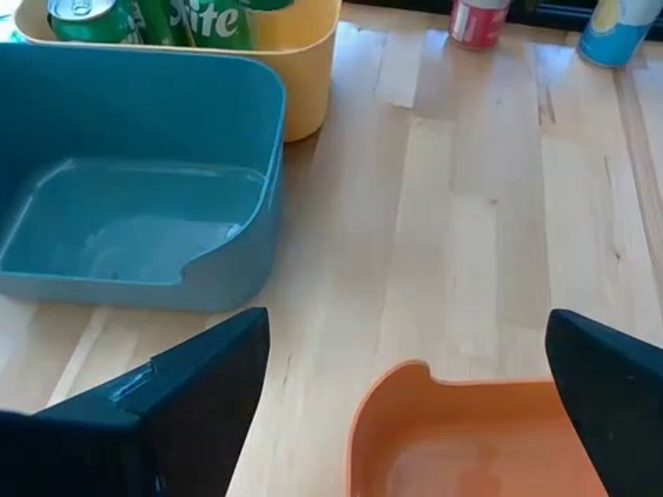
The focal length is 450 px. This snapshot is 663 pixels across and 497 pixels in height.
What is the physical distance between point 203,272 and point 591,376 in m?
0.24

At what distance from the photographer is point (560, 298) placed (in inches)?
14.55

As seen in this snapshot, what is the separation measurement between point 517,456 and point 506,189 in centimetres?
24.8

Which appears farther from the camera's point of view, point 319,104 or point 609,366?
point 319,104

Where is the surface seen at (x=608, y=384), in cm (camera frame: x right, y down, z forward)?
(5.0, 2.5, 7.8)

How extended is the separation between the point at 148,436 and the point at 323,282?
322mm

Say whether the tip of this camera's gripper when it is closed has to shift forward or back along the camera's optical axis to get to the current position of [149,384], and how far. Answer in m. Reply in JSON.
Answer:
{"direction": "back", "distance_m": 0.040}

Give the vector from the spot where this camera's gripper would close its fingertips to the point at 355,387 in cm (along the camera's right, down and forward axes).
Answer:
(0.3, 8.4, 22.6)

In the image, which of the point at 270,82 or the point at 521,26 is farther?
the point at 521,26

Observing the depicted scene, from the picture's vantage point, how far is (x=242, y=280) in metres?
0.33

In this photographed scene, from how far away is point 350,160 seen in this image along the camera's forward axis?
459 mm

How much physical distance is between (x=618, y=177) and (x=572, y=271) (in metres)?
0.14

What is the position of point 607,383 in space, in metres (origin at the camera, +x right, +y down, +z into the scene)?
(0.050, 0.025, 0.078)

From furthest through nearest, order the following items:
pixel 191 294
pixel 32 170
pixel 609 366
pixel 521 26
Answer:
1. pixel 521 26
2. pixel 32 170
3. pixel 191 294
4. pixel 609 366

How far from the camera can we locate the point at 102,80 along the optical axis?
15.10 inches

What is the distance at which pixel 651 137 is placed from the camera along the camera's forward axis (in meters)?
0.47

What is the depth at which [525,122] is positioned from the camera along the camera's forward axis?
48.8 cm

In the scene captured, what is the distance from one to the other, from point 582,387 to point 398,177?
375 mm

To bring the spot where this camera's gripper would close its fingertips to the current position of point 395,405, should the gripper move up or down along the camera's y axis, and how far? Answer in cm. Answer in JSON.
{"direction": "down", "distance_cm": 7.5}

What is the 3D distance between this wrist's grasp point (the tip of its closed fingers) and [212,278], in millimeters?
209

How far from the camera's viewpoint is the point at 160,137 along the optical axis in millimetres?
426

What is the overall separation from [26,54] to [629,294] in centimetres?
53.7

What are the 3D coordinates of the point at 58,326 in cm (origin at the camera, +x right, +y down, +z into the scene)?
(-21.8, 6.3, 36.6)

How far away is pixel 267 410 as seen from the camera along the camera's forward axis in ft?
1.07

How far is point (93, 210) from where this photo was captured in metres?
0.42

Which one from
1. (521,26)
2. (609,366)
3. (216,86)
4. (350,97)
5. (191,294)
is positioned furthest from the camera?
(521,26)
